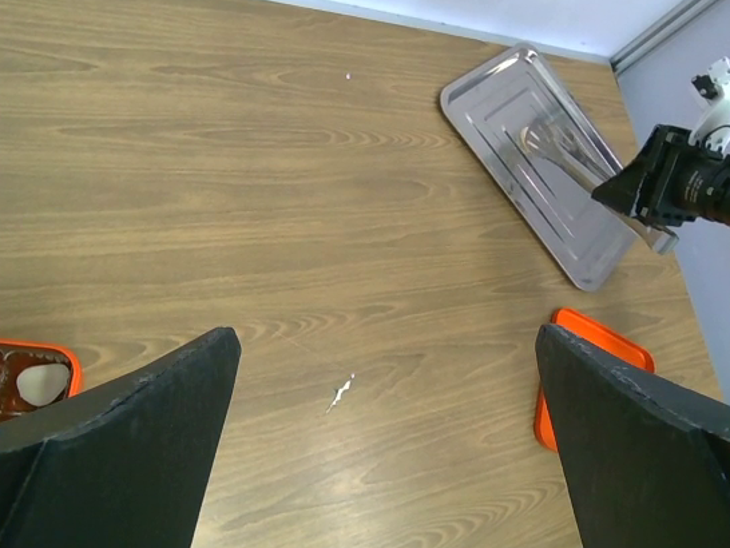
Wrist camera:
Query: Give me the range from the camera to the spot at pixel <107, 449>.
Result: 3.4 inches.
Query: Along the viewing direction, how far away is the spot at pixel <24, 384>?
Result: 15.7 inches.
Query: distance camera the spot at pixel <412, 415>
Result: 21.4 inches.
Query: What's the depth to the spot at pixel <126, 429>?
Result: 3.6 inches.
Query: How much distance separates the camera from the spot at pixel <566, 540>?
Result: 22.7 inches.
Query: Tell me the distance from the camera to the spot at pixel <138, 301>.
Result: 18.4 inches.
